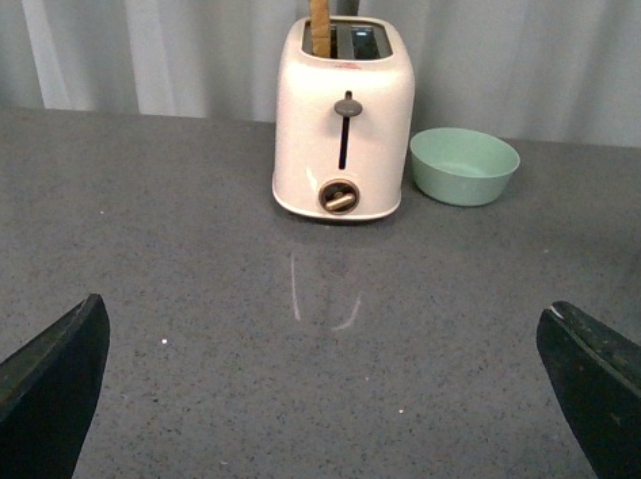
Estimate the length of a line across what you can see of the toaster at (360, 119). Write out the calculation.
True span ≈ 12.5 cm
Edge pixels: (276, 114), (410, 122)
Apparent span = √((410 − 276)² + (122 − 114)²) = 134 px
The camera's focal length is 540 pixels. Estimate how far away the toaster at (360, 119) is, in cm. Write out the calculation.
Distance = focal length × true span ÷ apparent span = 540 × 12.5 ÷ 134 = 50.4 cm
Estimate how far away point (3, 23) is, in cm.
76.0
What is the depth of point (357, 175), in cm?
51.2
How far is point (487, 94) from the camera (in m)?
0.71
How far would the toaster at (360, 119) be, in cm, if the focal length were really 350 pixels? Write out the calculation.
Distance = focal length × true span ÷ apparent span = 350 × 12.5 ÷ 134 = 32.6 cm
